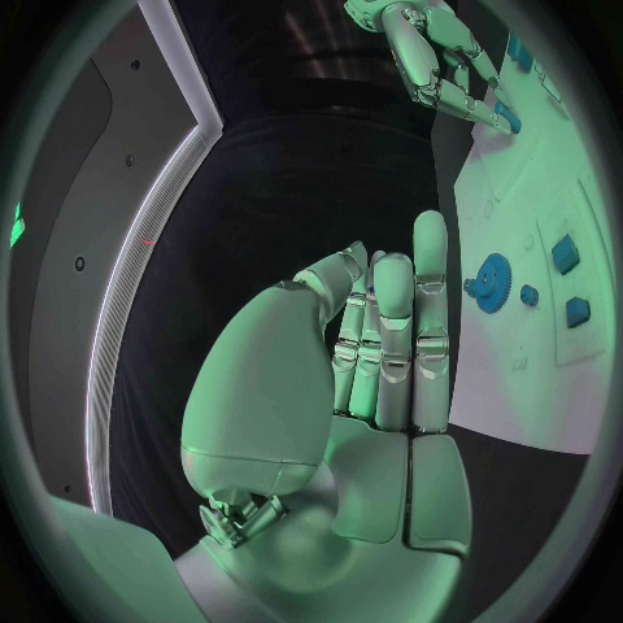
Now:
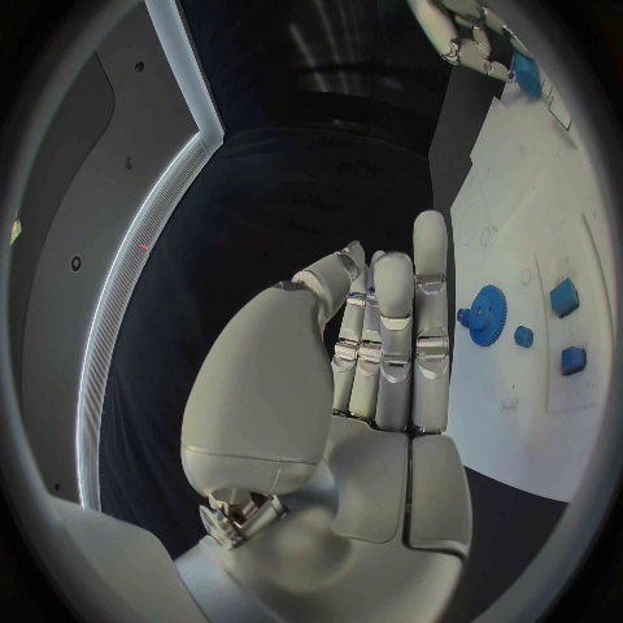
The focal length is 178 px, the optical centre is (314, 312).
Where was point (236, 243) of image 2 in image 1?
[240, 232]
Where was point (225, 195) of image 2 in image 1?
[227, 186]
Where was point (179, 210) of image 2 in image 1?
[181, 204]
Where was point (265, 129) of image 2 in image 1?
[264, 118]
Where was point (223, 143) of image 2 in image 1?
[223, 134]
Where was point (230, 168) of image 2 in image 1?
[231, 159]
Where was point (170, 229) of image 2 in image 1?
[173, 223]
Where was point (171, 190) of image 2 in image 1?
[172, 184]
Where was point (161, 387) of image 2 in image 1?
[169, 379]
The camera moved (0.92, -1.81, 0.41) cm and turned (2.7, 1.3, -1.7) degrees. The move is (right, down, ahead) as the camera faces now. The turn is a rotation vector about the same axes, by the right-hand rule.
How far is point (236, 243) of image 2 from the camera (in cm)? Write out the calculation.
Same point in image 1: (240, 232)
Lens distortion: too large to triangulate
Estimated depth ≈ 80.2 cm
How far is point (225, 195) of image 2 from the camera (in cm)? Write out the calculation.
Same point in image 1: (227, 186)
Lens distortion: too large to triangulate
Estimated depth ≈ 96.0 cm
